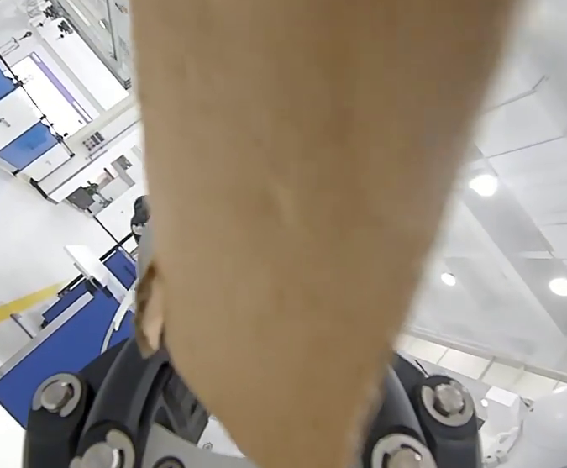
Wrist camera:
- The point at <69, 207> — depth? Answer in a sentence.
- The camera is separated from the point at <69, 207> by 20.0 ft.
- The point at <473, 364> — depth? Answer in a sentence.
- The camera is separated from the point at <473, 364> by 22.7 ft.
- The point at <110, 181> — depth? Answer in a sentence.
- The camera is separated from the point at <110, 181> by 20.7 ft.
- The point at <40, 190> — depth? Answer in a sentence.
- The camera is separated from the point at <40, 190> by 19.2 ft.
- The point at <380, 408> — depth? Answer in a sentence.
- The camera is separated from the point at <380, 408> by 0.2 ft.
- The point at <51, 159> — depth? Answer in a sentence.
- The camera is separated from the point at <51, 159> by 19.2 ft.
